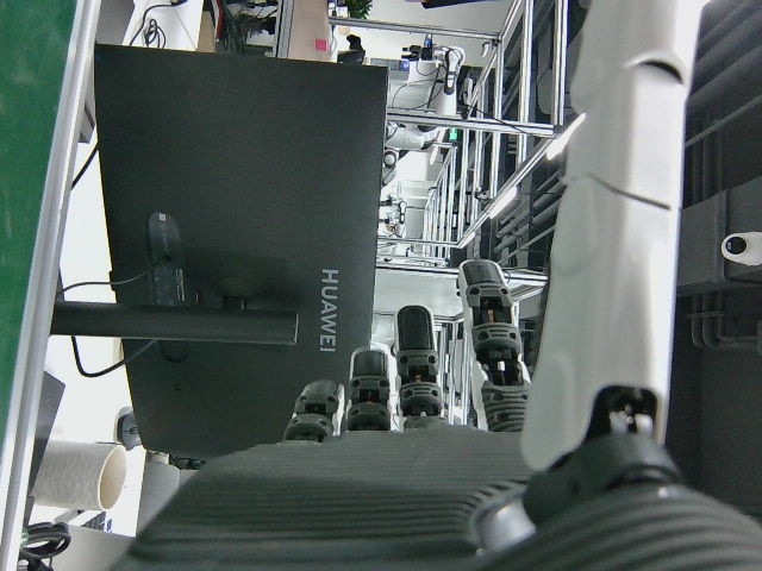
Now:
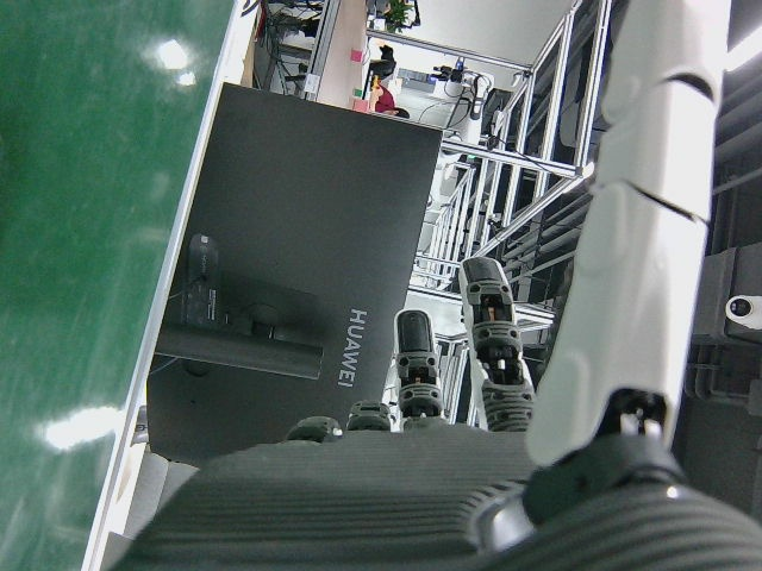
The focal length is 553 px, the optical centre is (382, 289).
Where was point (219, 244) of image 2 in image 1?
[178, 220]
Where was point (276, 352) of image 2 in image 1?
[248, 321]
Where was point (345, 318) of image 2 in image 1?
[317, 279]
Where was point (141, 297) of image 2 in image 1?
[21, 208]
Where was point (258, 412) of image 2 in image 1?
[244, 390]
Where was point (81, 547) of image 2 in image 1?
out of view
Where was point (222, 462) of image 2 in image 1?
on the gripper
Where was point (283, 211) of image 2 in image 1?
[238, 175]
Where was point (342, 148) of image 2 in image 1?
[288, 99]
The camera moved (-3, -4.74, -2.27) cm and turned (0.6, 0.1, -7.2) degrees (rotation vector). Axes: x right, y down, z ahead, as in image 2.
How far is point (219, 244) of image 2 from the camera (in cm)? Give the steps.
Match in image 1: (178, 220)
Lens distortion: small
Without the rotation = (178, 220) rotated by (-0.6, -0.1, 7.2) degrees = (187, 201)
Shift in y = 201 - 244 = -43 px
Pixels from centre = 201 - 289 = -88 px
Depth = (focal length × move down - pixels from centre × move ahead) / shift = (553 × (-4.74) - (-88) × (-2.27)) / (-43) = (-2621.22 - 199.76) / (-43) = -2820.98 / (-43) = 65.6 cm
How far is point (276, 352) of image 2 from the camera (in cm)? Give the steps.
Match in image 1: (248, 321)
Lens distortion: small
Without the rotation = (248, 321) rotated by (-0.6, -0.1, 7.2) degrees = (244, 310)
Shift in y = 310 - 352 = -42 px
Pixels from centre = 310 - 289 = 21 px
Depth = (focal length × move down - pixels from centre × move ahead) / shift = (553 × (-4.74) - 21 × (-2.27)) / (-42) = (-2621.22 - (-47.67)) / (-42) = -2573.55 / (-42) = 61.3 cm
